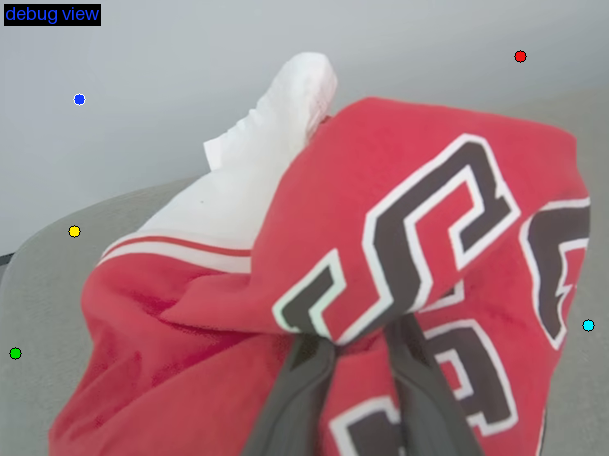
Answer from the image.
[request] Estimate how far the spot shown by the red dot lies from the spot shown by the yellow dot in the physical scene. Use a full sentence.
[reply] A straight line from the spot shown by the yellow dot to the spot shown by the red dot would be 624 millimeters long.
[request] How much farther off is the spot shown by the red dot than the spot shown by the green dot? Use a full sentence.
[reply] With the spot shown by the green dot set to zero depth, the spot shown by the red dot sits at 163 millimeters.
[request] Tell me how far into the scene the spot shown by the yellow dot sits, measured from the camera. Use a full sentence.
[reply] The camera sees the spot shown by the yellow dot at a depth of 451 millimeters.
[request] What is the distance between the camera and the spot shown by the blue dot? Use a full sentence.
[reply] The range from the camera to the spot shown by the blue dot is 538 millimeters.
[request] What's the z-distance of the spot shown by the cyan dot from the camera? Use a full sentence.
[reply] The spot shown by the cyan dot is at a depth of 292 millimeters.
